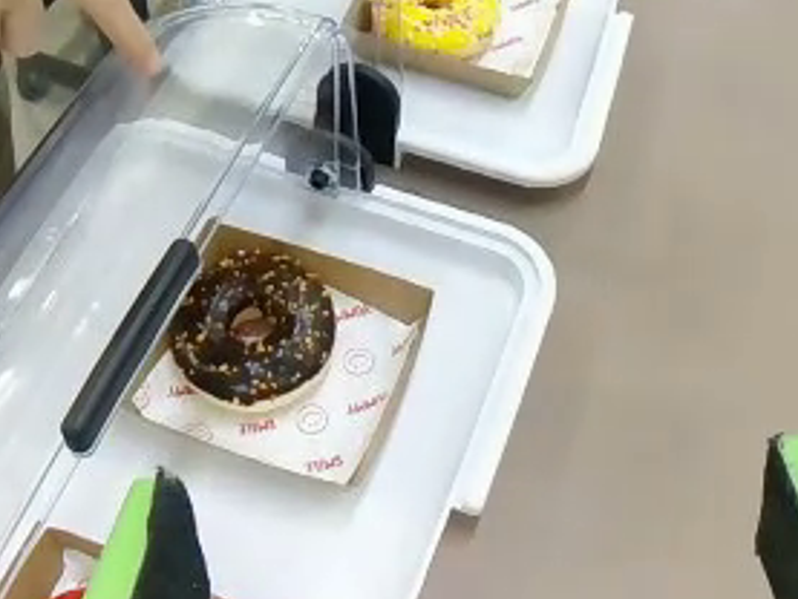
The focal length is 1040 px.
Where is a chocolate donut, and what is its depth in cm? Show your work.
Position in the image: (254, 323)
Edges: (205, 392), (304, 269)
Size in the image = √((304 − 205)² + (392 − 269)²) = 158 px
True size ≈ 8.9 cm
Depth = focal length × true size ÷ size in the image = 1040 × 8.9 ÷ 158 = 58.6 cm
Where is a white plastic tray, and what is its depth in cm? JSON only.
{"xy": [324, 557], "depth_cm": 51.2}
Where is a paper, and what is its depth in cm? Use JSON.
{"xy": [318, 439], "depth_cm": 55.4}
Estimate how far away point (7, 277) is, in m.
0.590
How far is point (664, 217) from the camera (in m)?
0.663
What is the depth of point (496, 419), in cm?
54.4
